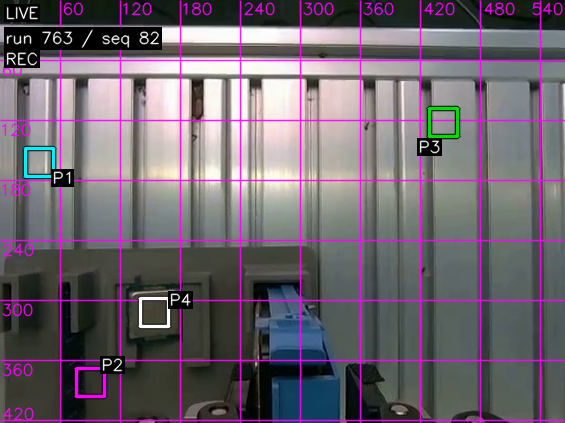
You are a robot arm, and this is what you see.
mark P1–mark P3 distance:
283 mm
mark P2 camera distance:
265 mm
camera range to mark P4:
260 mm
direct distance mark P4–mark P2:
67 mm
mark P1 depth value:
280 mm
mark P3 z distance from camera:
294 mm
